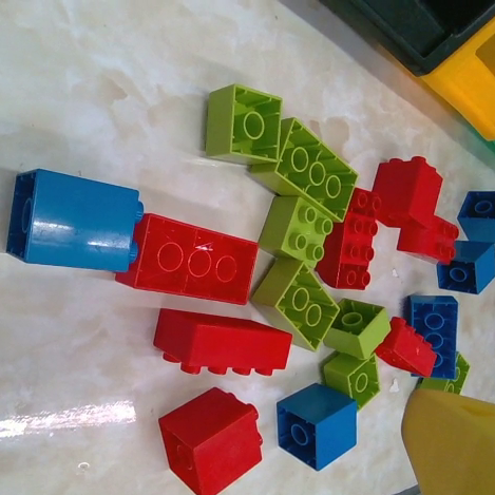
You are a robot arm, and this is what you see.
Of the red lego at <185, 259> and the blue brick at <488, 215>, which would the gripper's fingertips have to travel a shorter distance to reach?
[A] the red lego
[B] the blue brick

A

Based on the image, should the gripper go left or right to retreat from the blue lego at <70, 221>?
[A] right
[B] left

A

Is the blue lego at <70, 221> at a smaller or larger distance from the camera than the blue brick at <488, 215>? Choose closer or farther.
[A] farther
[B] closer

B

